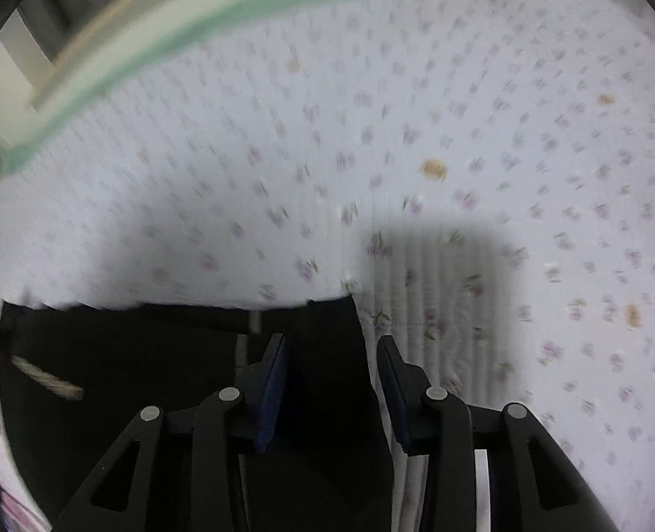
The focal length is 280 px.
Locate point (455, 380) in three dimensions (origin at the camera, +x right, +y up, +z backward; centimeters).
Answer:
(7.6, -6.8, -14.1)

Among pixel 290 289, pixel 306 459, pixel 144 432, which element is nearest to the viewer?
pixel 144 432

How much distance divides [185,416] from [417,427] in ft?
0.247

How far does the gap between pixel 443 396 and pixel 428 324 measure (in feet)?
0.267

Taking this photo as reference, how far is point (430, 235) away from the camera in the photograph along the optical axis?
17.2 centimetres

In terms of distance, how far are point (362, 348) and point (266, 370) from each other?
0.227 ft

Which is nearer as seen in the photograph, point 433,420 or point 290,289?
point 433,420

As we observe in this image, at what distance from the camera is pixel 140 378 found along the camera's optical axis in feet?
0.493

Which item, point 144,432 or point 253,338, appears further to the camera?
point 253,338

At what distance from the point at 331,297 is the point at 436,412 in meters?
0.106

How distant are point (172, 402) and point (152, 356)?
3.5cm

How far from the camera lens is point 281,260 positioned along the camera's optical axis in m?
0.184

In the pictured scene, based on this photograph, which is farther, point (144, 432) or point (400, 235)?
point (400, 235)

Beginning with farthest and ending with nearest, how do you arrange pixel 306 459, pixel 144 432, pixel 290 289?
1. pixel 290 289
2. pixel 306 459
3. pixel 144 432

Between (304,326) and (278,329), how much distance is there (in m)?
0.016

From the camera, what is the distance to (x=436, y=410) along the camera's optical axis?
0.235 feet

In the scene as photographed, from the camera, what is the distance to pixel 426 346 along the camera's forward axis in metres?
0.150

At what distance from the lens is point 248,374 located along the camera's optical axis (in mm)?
95

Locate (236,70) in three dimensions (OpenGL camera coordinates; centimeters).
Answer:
(-11.9, 25.2, -27.5)

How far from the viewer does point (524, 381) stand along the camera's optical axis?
13.1 cm

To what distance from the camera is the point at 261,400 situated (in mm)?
82

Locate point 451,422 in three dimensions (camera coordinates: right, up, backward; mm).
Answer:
(36, -45, -64)
